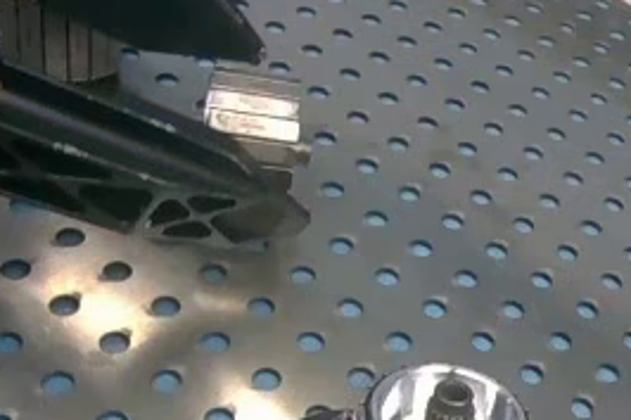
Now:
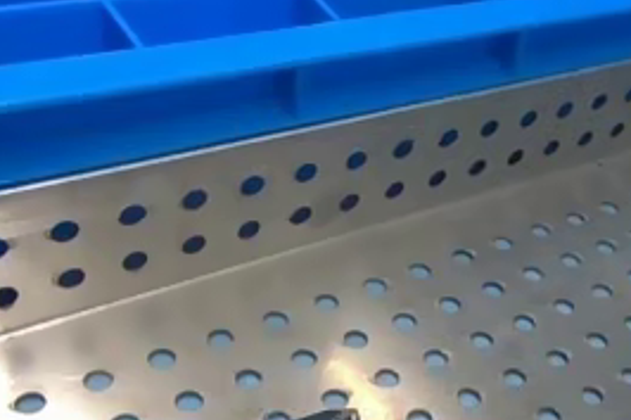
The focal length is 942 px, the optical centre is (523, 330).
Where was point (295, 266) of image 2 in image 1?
out of view
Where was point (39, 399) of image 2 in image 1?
out of view
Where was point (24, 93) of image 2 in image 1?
out of view
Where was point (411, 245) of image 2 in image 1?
out of view
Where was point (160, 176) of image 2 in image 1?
out of view
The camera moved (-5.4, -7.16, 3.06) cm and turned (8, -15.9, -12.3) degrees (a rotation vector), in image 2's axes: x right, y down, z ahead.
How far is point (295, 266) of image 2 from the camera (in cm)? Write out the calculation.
Same point in image 1: out of view, so can't triangulate
Estimated depth: about 27.6 cm
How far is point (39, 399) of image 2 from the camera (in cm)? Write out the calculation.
Same point in image 1: out of view, so can't triangulate
Estimated depth: about 22.6 cm
